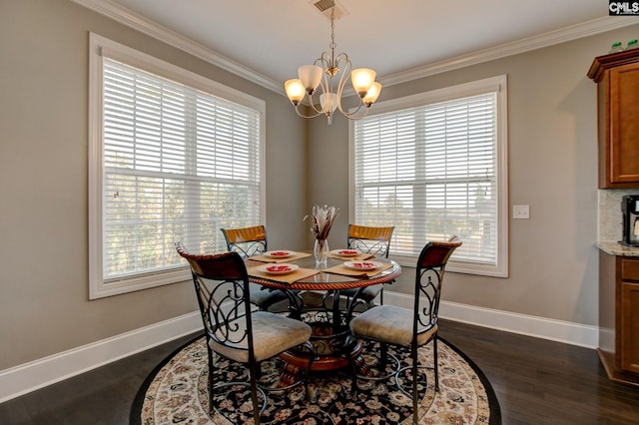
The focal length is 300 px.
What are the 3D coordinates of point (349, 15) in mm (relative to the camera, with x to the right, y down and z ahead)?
(255, -1652, 2547)

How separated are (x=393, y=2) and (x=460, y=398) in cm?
289

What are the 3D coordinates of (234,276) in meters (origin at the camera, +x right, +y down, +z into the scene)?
(-0.43, 0.33, 1.54)

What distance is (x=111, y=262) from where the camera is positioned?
2.49 metres

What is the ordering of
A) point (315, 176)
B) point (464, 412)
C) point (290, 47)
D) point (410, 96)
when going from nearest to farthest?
point (464, 412)
point (290, 47)
point (410, 96)
point (315, 176)

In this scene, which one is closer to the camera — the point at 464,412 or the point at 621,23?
the point at 464,412

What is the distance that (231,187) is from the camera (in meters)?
3.50

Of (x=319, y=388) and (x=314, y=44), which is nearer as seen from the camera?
(x=319, y=388)

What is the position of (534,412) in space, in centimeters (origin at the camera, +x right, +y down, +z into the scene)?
(128, 119, 181)

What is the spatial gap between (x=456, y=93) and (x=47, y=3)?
3632 mm

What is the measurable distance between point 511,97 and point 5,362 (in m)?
4.62

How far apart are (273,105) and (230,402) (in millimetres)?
3321

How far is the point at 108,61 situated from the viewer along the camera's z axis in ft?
8.05

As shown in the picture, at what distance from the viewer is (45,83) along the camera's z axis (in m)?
2.15

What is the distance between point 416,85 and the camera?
3.61 m

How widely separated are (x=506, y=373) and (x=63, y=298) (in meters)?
3.30

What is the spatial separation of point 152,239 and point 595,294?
157 inches

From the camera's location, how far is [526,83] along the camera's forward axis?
2.97m

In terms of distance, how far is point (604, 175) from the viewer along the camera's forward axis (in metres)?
2.45

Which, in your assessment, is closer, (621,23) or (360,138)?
(621,23)

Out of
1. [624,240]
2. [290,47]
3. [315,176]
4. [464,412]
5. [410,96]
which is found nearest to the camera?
[464,412]

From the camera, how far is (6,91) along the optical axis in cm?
198

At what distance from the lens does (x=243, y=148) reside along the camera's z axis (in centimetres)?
362
